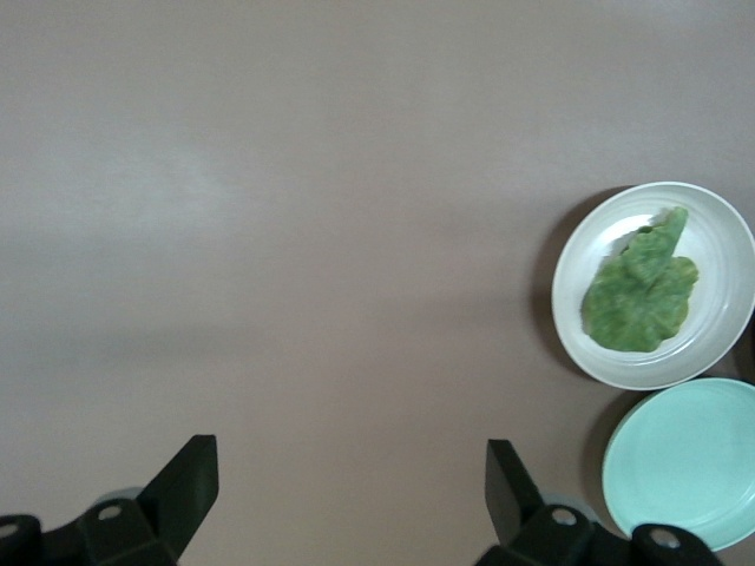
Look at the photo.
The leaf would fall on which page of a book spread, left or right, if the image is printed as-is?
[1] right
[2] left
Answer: 1
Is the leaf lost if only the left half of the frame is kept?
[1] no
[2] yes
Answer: 2
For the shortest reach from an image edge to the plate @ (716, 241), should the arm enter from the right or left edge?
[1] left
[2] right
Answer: 2
